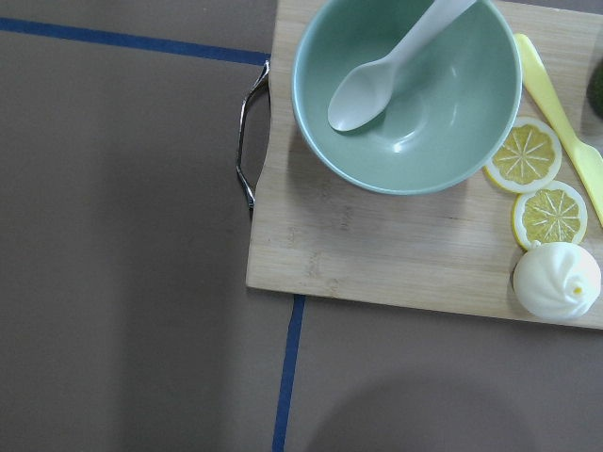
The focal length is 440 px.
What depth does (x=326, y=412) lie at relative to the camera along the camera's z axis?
0.351 m

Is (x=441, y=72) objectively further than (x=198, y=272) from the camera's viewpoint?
No

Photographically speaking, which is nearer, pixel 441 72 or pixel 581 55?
pixel 441 72

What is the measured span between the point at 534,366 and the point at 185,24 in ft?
1.273

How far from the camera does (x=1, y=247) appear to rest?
0.345 m

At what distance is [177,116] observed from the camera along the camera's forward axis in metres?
0.341

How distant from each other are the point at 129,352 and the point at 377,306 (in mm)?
201

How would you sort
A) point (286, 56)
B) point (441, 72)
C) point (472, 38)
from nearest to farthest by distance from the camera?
point (472, 38) < point (441, 72) < point (286, 56)

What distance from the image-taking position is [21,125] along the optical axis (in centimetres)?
34.2

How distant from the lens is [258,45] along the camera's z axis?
1.114 feet

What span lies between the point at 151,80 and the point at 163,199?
0.093m

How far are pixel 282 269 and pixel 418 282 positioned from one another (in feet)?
0.353

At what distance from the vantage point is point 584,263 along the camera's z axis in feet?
1.034

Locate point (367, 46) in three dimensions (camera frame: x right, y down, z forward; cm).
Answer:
(4.6, -12.4, 30.4)

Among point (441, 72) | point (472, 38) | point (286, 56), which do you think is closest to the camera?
point (472, 38)

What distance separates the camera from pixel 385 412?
35.1 cm

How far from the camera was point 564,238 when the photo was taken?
34.0 centimetres

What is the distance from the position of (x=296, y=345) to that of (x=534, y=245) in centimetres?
20.2

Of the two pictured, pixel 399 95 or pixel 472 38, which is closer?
pixel 472 38

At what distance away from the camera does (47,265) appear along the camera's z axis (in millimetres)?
346

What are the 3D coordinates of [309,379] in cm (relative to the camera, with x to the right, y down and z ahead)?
(0.5, 12.4, 34.9)

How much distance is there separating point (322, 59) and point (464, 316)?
0.737 ft

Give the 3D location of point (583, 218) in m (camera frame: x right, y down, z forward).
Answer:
(0.220, -0.004, 0.341)
